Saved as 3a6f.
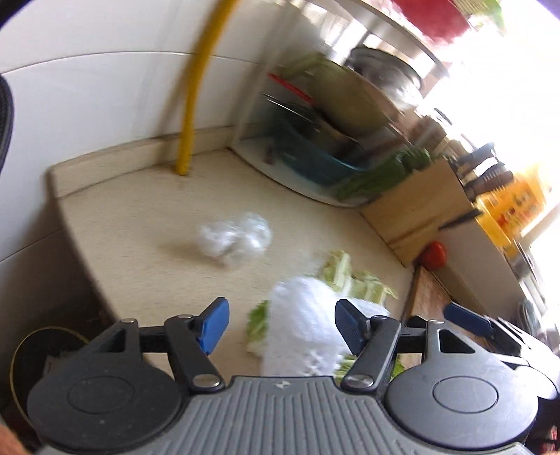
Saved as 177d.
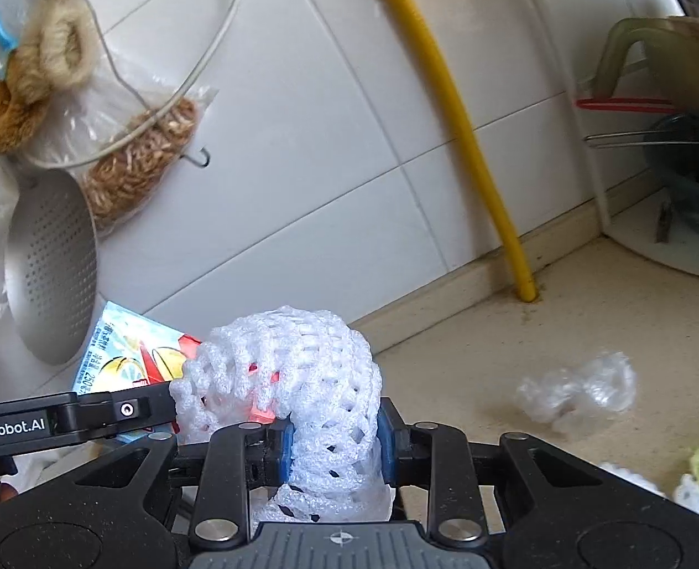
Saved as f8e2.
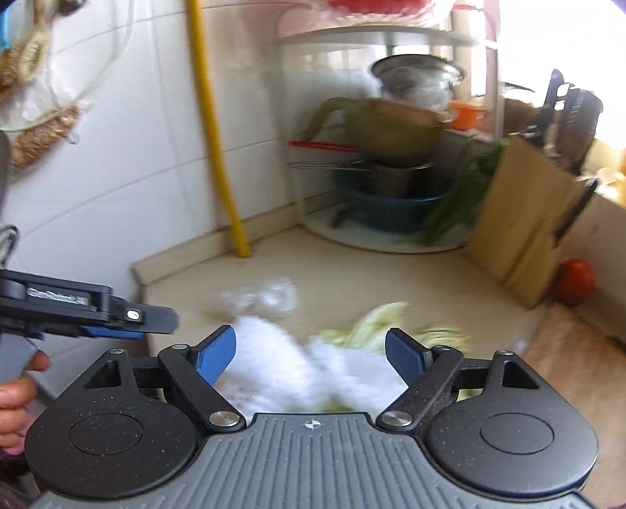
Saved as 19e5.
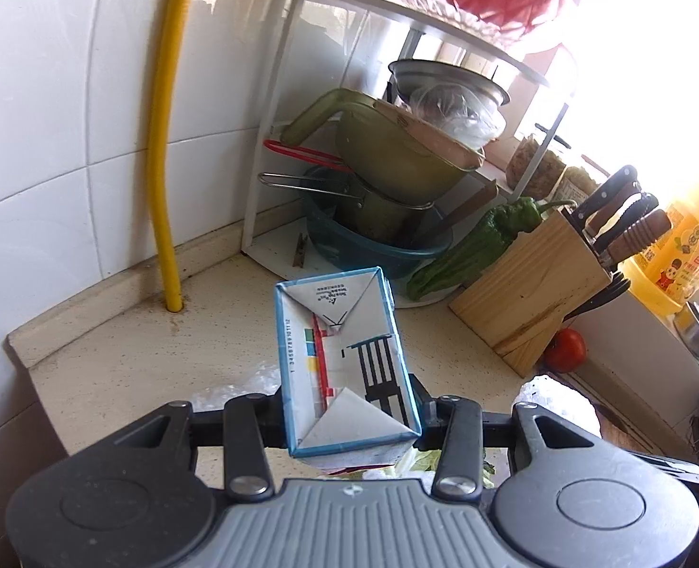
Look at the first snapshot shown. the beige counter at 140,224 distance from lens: 26.9 centimeters
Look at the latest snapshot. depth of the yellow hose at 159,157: 26.0 centimeters
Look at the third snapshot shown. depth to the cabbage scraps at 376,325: 30.0 centimeters
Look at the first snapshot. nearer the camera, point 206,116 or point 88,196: point 88,196
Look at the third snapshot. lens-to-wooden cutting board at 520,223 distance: 31.3 centimeters
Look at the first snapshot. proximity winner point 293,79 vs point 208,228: point 208,228
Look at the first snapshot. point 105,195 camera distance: 26.4 centimeters
